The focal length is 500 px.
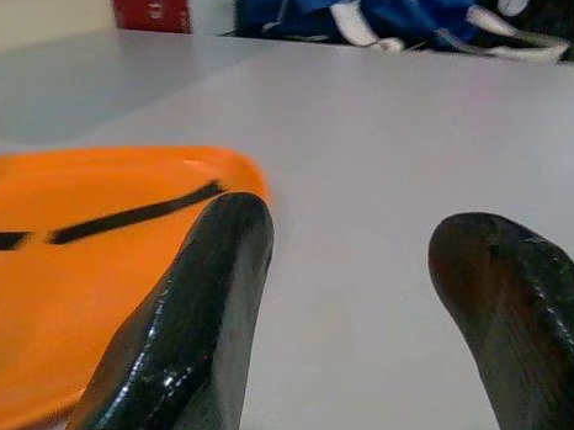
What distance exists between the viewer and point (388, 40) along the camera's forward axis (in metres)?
0.711

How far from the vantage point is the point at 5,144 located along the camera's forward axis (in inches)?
15.46

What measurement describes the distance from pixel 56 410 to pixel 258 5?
0.810m

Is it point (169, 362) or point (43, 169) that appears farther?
point (43, 169)

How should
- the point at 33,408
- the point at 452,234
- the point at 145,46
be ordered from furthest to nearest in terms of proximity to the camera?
the point at 145,46 → the point at 33,408 → the point at 452,234

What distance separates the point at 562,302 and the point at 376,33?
79.0 cm

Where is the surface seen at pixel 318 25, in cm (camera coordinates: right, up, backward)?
(5.1, 30.7, -79.7)

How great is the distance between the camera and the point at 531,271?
0.069m

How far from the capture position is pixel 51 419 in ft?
0.535

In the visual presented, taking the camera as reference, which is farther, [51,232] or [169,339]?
[51,232]

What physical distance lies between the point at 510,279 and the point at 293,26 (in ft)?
2.684

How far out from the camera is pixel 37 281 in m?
0.237

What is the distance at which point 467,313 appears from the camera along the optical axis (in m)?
0.091

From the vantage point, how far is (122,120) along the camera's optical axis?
0.441 m

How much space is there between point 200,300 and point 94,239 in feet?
0.715

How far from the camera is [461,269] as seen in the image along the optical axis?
90 millimetres

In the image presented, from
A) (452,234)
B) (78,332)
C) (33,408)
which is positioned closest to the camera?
(452,234)

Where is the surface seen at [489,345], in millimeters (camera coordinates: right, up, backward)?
(34, -22, -82)

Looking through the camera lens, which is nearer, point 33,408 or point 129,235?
point 33,408

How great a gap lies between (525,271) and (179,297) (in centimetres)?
4.8

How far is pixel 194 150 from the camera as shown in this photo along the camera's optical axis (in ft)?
1.092

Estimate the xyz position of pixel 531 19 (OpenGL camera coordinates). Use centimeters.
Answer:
(43.4, 34.8, -84.6)

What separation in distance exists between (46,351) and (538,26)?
3.023ft
